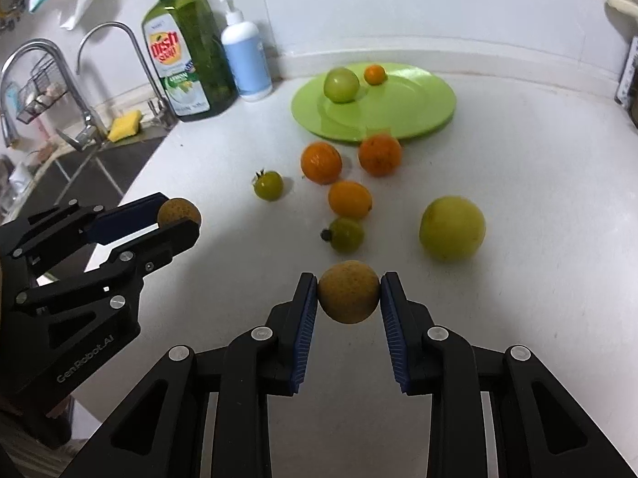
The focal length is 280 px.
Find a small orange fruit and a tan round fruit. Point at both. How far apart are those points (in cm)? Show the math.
Small orange fruit: at (320, 157), depth ≈ 25.8 cm
Tan round fruit: at (347, 291), depth ≈ 11.2 cm
Gap in the image plane ≈ 8.3 cm
Depth gap = 25.8 − 11.2 = 14.6 cm
Straight-line distance = √(gap in the image plane² + depth gap²) = √(8.3² + 14.6²) = 16.8 cm
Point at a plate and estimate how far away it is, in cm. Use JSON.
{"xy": [413, 102], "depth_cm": 35.7}
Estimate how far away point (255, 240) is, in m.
0.245
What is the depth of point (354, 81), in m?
0.350
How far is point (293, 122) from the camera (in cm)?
36.7
